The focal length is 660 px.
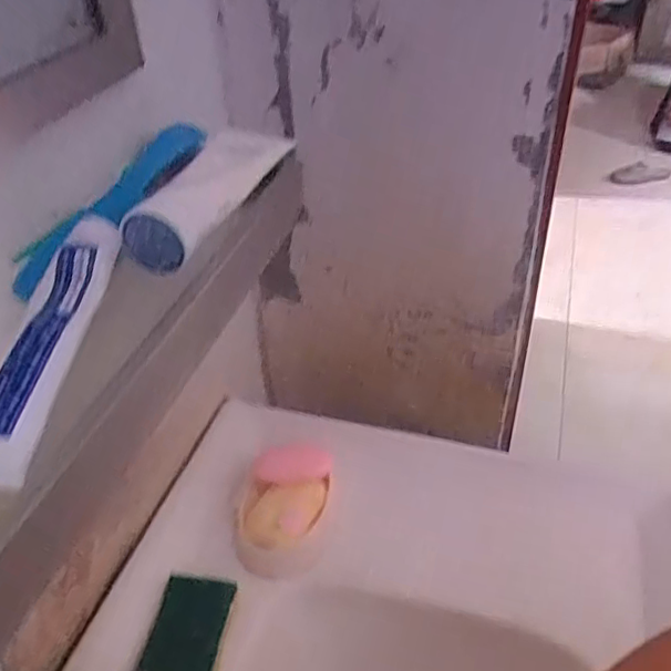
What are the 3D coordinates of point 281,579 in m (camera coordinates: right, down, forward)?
(-0.048, 0.219, 0.595)

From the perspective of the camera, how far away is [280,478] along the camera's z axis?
2.071 feet

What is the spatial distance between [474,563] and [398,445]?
5.34 inches

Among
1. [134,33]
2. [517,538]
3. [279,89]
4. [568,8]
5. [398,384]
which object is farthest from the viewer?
[398,384]

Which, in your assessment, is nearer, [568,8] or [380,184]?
[568,8]

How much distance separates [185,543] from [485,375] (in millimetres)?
357

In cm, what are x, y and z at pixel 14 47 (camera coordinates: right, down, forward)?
(-29.5, -26.5, 60.9)

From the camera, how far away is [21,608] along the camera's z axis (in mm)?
470

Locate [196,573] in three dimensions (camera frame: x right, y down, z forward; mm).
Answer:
(-122, 208, 580)

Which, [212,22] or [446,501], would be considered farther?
[446,501]

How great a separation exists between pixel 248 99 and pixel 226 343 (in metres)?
0.30

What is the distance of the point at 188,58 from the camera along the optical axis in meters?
0.57

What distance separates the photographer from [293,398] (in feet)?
2.68

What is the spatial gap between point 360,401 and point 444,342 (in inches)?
5.64

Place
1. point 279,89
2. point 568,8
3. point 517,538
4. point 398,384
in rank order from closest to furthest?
point 568,8, point 279,89, point 517,538, point 398,384

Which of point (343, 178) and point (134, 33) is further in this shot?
point (343, 178)

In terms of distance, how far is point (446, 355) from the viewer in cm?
72.0

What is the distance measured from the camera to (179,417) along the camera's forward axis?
667 millimetres

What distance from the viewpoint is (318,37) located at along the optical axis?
53.5cm

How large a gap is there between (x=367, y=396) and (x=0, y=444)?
0.54 meters

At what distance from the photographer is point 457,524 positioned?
2.138 feet

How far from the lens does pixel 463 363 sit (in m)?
0.72

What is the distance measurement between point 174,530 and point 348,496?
16.6 centimetres
